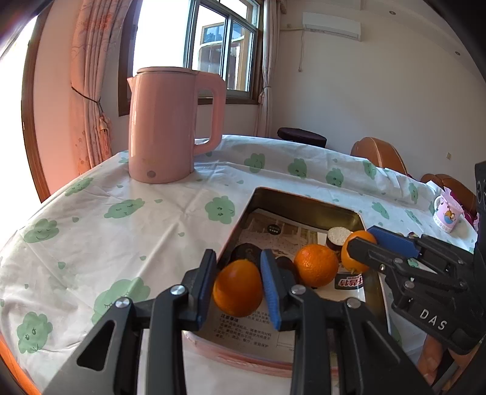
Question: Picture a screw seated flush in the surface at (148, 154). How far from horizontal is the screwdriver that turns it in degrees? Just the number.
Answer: 9

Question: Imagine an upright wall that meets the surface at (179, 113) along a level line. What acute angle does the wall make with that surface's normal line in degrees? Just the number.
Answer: 90

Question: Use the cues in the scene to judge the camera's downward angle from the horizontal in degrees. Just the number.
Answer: 31

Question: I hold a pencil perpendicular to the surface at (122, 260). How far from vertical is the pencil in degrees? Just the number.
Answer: 0

